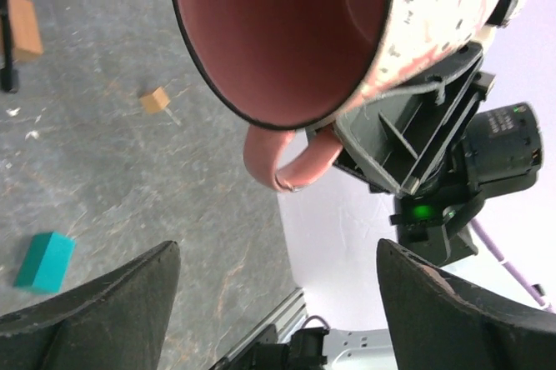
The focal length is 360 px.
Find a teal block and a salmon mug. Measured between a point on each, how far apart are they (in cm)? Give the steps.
Teal block: pixel (45, 264), depth ≈ 30.6 cm
Salmon mug: pixel (298, 58), depth ≈ 15.9 cm
Difference in the image plane ≈ 24.0 cm
Depth difference = 30.6 − 15.9 = 14.7 cm
Total distance = √(difference in the image plane² + depth difference²) = √(24.0² + 14.7²) = 28.1 cm
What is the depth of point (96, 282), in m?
0.099
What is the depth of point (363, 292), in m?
0.864
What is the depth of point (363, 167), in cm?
19.9
